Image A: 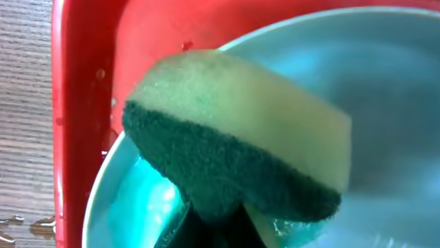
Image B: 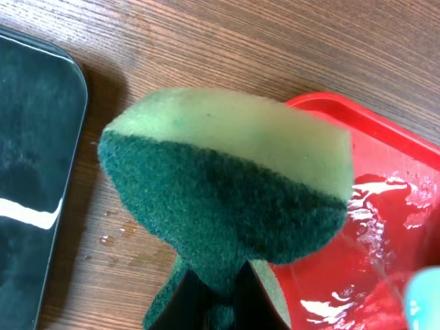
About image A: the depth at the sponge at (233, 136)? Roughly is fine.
70mm
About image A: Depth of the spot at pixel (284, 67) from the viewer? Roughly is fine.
83mm
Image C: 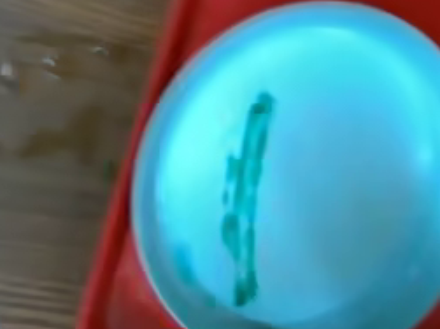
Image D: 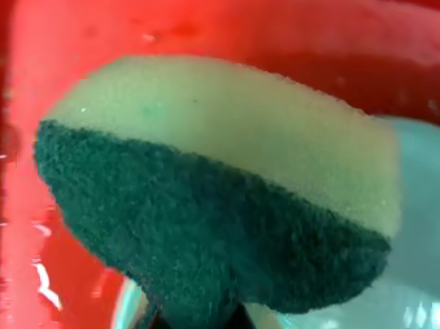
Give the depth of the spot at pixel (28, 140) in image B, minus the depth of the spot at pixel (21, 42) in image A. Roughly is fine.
111mm
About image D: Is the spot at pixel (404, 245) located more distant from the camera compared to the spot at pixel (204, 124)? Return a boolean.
true
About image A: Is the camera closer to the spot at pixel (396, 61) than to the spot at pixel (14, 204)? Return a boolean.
true
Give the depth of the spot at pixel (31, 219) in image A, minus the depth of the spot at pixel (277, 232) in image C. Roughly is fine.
-182mm
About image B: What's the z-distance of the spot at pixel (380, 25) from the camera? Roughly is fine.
212mm
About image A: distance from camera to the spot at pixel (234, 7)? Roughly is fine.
87mm
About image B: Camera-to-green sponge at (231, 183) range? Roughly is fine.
72mm
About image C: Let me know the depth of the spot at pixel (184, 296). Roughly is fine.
287mm
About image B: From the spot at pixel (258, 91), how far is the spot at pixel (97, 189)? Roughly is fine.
139mm
